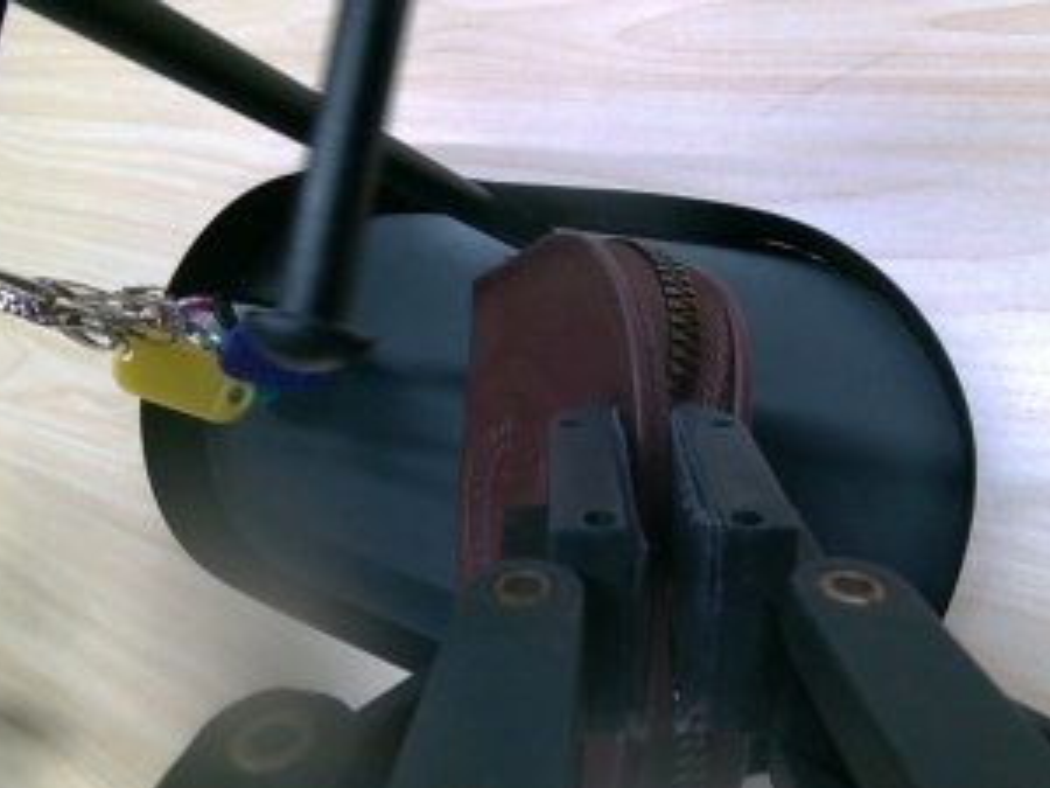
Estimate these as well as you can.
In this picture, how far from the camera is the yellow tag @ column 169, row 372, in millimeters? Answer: The depth is 234 millimeters.
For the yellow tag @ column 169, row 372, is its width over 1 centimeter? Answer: yes
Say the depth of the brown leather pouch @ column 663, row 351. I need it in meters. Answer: Estimated at 0.121 meters.
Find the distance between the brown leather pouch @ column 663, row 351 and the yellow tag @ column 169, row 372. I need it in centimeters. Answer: It comes to 17.9 centimeters.
